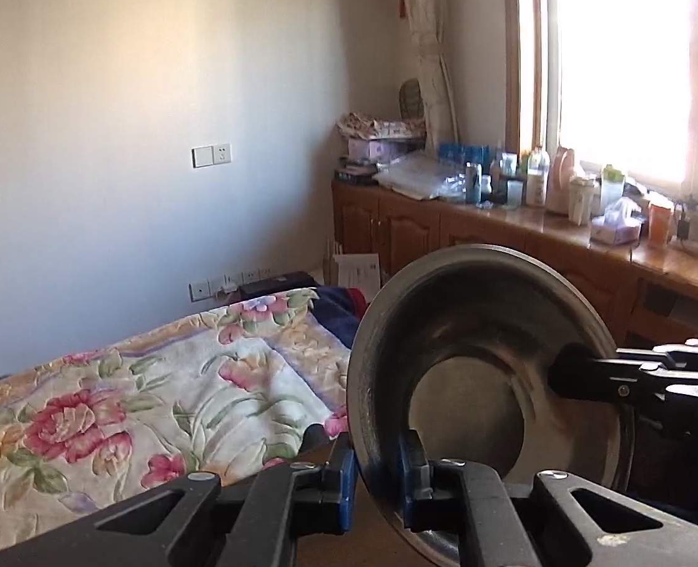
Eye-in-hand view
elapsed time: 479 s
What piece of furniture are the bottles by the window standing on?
A long wooden cabinet

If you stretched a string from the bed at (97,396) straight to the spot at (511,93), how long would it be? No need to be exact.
Approximately 1729 mm.

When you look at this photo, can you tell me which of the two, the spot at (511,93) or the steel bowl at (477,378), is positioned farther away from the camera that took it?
The spot at (511,93) is more distant.

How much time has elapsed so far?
479 s

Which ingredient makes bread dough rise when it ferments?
Yeast

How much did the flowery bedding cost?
Can't tell from the photo

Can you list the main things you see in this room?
Metal bowl, bed, wooden cabinet, bottles, curtain, window, wall sockets, gripper

